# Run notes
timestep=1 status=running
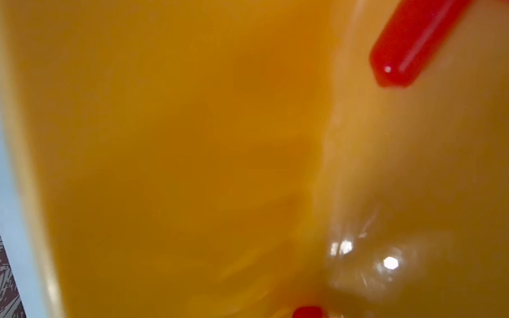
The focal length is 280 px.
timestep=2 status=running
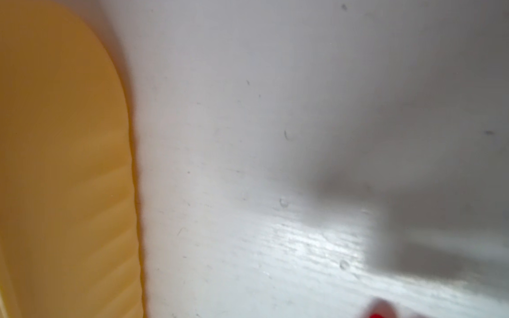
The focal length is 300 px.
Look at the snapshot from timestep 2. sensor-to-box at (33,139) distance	96 mm
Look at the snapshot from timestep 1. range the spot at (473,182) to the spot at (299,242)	55 mm
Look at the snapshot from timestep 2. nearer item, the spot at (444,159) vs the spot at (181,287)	the spot at (444,159)
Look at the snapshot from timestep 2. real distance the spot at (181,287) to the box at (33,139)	101 mm
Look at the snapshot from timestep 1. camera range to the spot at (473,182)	57 mm
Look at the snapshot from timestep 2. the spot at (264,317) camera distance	139 mm
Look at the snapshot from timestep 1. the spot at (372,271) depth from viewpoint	79 mm
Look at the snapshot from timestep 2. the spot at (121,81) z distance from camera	141 mm
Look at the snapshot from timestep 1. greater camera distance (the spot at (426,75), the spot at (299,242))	the spot at (299,242)
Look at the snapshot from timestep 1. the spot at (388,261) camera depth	75 mm
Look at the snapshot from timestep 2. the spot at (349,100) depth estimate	95 mm
